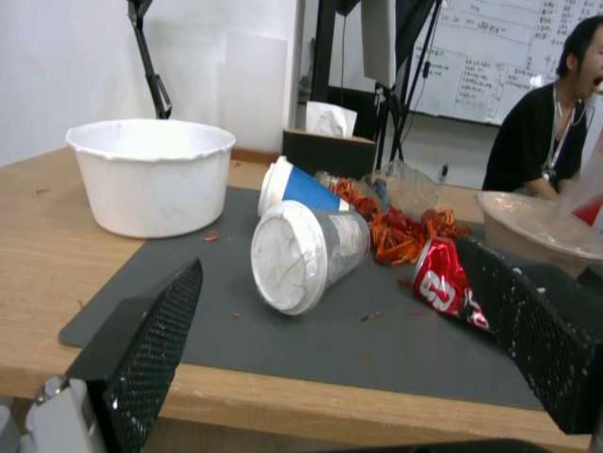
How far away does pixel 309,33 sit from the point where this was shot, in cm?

263.1 cm.

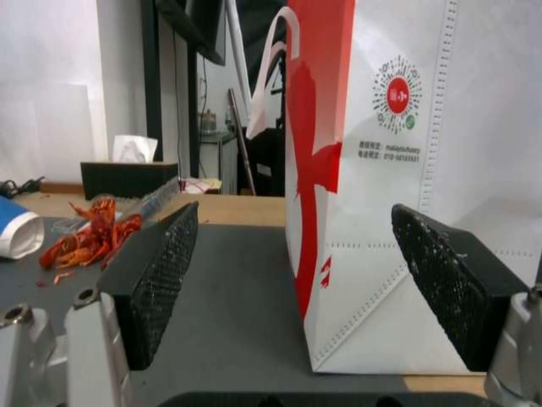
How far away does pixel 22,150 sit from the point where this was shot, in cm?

83.7 cm.

